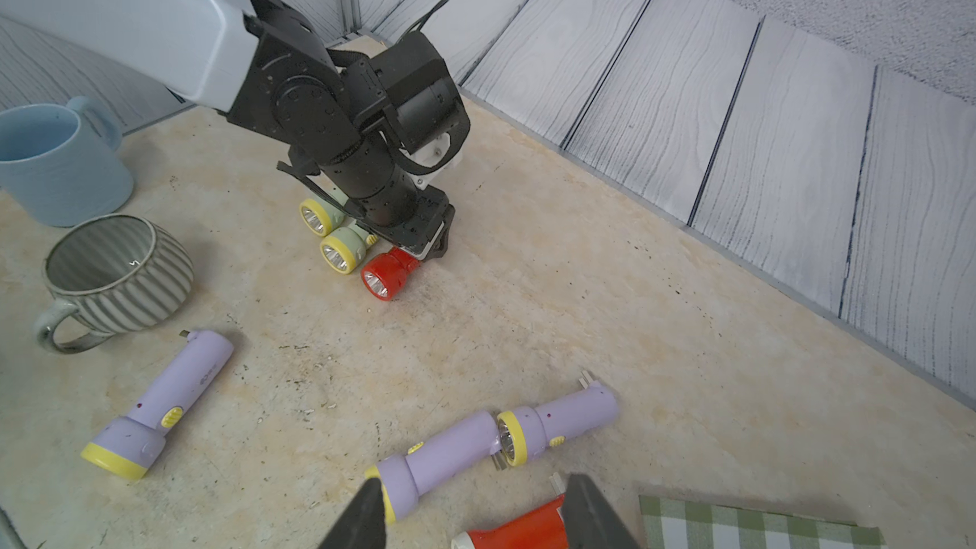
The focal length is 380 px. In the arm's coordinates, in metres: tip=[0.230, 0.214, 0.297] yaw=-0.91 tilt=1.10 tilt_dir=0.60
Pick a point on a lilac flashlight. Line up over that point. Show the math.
Lilac flashlight: at (125, 448)
Where the gripper would land: (440, 542)
Error right in the picture ~ -0.251 m
Error up in the picture ~ 0.051 m
Picture right, in the arm's axes = (cos(yaw), sin(yaw)) = (cos(-0.91), sin(-0.91)) = (0.614, -0.790)
Picture up, in the arm's axes = (-sin(yaw), cos(yaw)) = (0.790, 0.614)
Move = error right * picture right + error up * picture up = -0.251 * (0.614, -0.790) + 0.051 * (0.790, 0.614) = (-0.114, 0.230) m
Goal = tip + move = (0.230, 0.214) + (-0.114, 0.230) = (0.116, 0.444) m
Length of the move = sqrt((-0.114)**2 + 0.230**2) = 0.257 m
Lined up to begin with (within 0.02 m)? 0.257 >= 0.02, so no
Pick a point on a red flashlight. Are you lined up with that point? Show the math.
Red flashlight: at (386, 271)
Where the gripper would land: (440, 542)
Error right in the picture ~ -0.077 m
Error up in the picture ~ 0.224 m
Picture right, in the arm's axes = (cos(yaw), sin(yaw)) = (cos(-0.91), sin(-0.91)) = (0.614, -0.790)
Picture up, in the arm's axes = (-sin(yaw), cos(yaw)) = (0.790, 0.614)
Move = error right * picture right + error up * picture up = -0.077 * (0.614, -0.790) + 0.224 * (0.790, 0.614) = (0.130, 0.198) m
Goal = tip + move = (0.230, 0.214) + (0.130, 0.198) = (0.360, 0.412) m
Length of the move = sqrt(0.130**2 + 0.198**2) = 0.237 m
Lined up (within 0.02 m)? 0.237 >= 0.02, so no
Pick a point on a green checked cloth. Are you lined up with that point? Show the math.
Green checked cloth: at (708, 545)
Where the gripper would land: (440, 542)
Error right in the picture ~ 0.232 m
Error up in the picture ~ -0.001 m
Picture right, in the arm's axes = (cos(yaw), sin(yaw)) = (cos(-0.91), sin(-0.91)) = (0.614, -0.790)
Picture up, in the arm's axes = (-sin(yaw), cos(yaw)) = (0.790, 0.614)
Move = error right * picture right + error up * picture up = 0.232 * (0.614, -0.790) + (-0.001) * (0.790, 0.614) = (0.142, -0.184) m
Goal = tip + move = (0.230, 0.214) + (0.142, -0.184) = (0.372, 0.030) m
Length of the move = sqrt(0.142**2 + (-0.184)**2) = 0.232 m
Lined up (within 0.02 m)? 0.232 >= 0.02, so no
